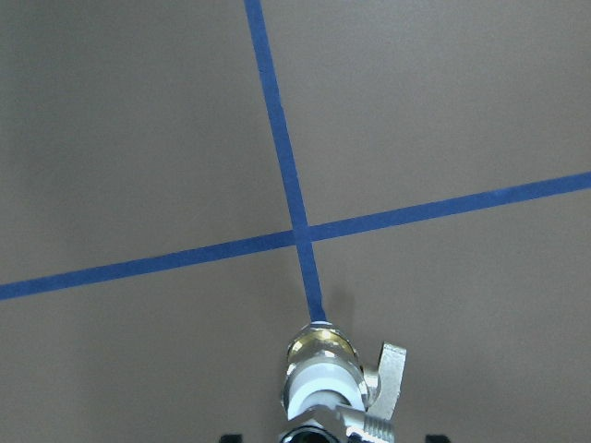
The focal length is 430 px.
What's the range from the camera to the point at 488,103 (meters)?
0.262
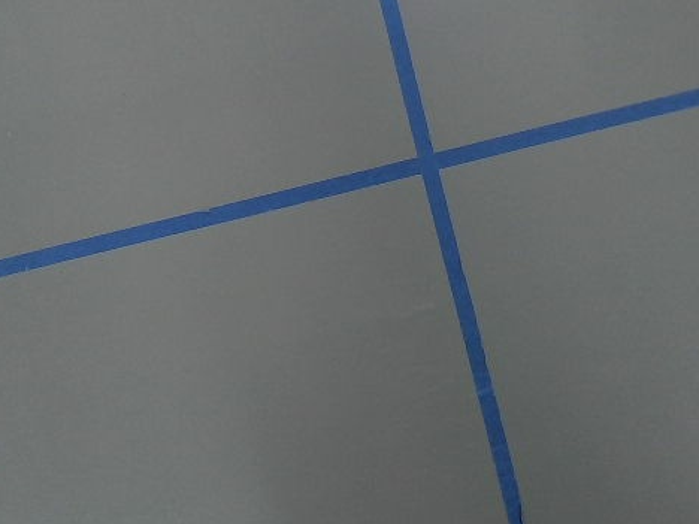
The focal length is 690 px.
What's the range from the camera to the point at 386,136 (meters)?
0.412
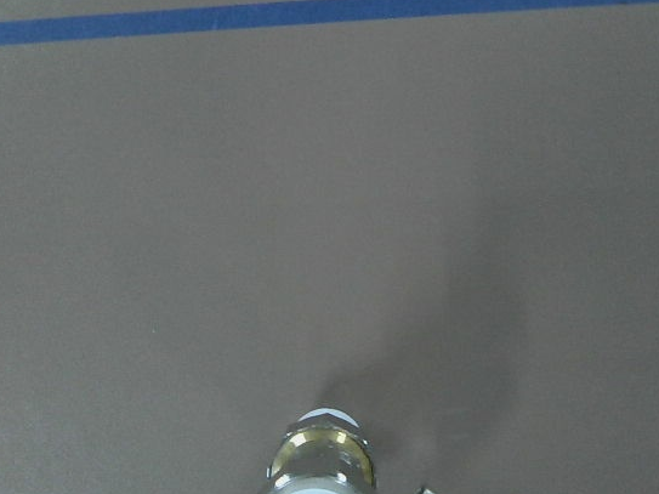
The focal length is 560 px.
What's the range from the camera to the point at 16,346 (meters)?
0.250
